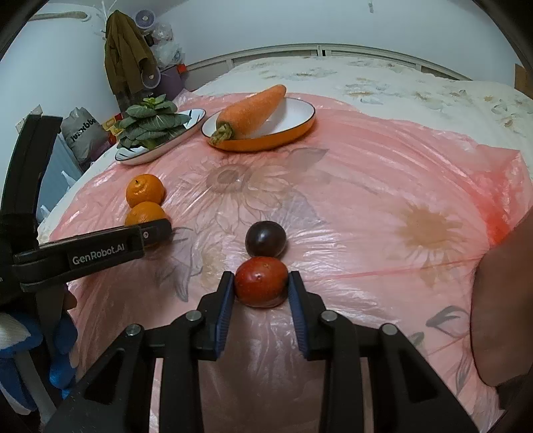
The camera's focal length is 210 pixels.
**Tell me how wide the red fruit is. [centimetres] Leave out the unit.**
2.9

**Say the depth of the pink plastic sheet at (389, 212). [centimetres] Leave out the unit.**
14.3

**From the camera, how far is the carrot? [centimetres] Leave out the unit.**
22.8

